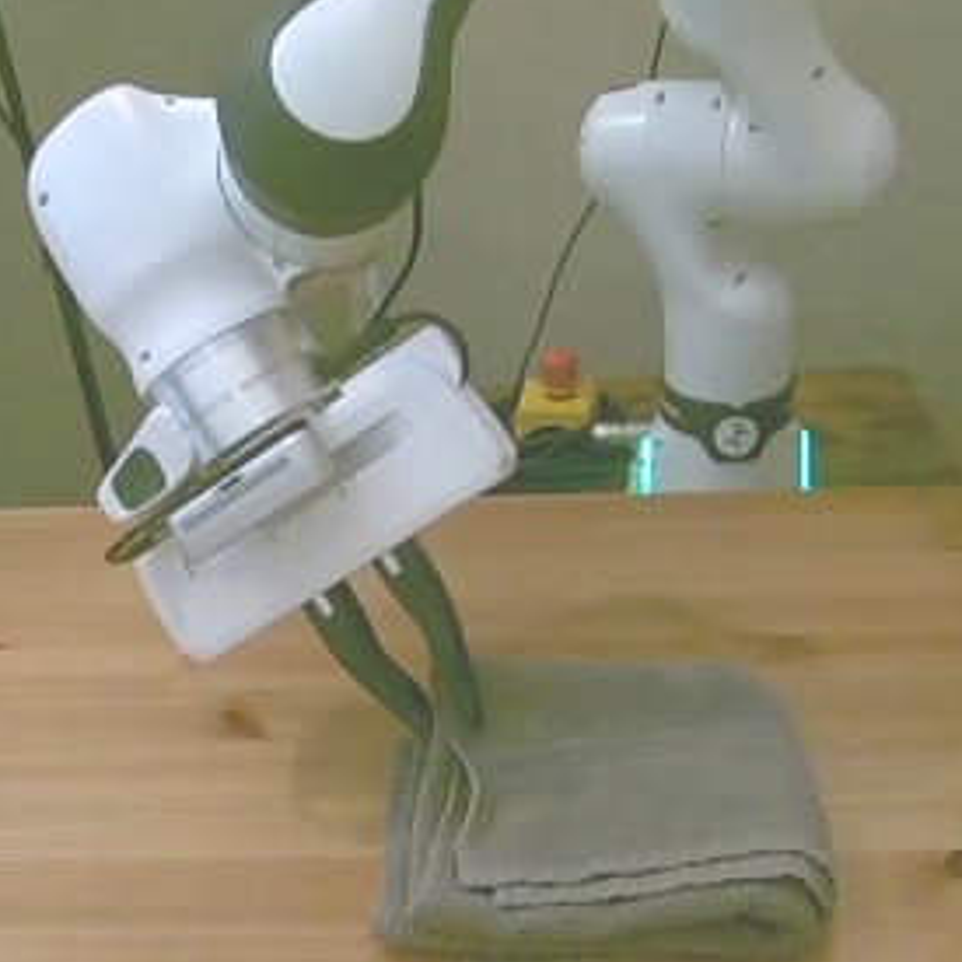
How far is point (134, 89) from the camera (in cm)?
65.0
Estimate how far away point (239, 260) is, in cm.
65.4
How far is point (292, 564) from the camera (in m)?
0.68
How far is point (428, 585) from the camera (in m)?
0.68
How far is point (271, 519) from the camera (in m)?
0.68
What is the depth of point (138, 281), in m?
0.63
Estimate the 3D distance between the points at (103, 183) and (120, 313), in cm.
5.8
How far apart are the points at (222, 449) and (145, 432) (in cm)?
4.3
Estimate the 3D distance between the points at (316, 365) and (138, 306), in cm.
8.6
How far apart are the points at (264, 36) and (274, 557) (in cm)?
23.8
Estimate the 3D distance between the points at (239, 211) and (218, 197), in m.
0.01
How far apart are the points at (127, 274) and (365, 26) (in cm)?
15.7
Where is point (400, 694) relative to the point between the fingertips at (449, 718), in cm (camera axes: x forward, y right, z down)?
-0.5, -2.4, -1.3
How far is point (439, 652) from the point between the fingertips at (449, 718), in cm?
4.0
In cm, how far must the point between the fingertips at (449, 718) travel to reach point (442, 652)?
4.0
